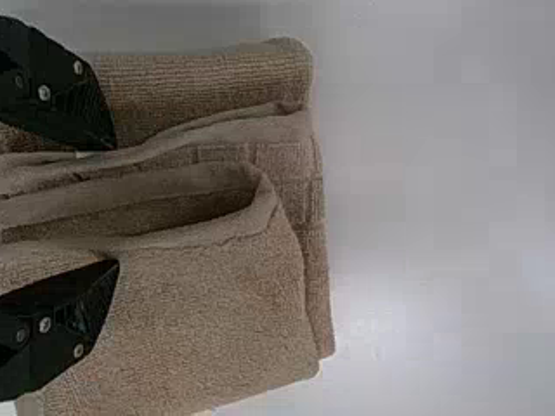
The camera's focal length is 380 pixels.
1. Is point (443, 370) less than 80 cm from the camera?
Yes.
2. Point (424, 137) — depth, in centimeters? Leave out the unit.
26.5
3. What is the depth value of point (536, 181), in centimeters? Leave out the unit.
31.3
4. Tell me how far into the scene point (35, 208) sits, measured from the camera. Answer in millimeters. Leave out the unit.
189
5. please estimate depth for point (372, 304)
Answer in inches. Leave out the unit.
11.7
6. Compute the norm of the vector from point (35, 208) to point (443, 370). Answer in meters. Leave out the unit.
0.354
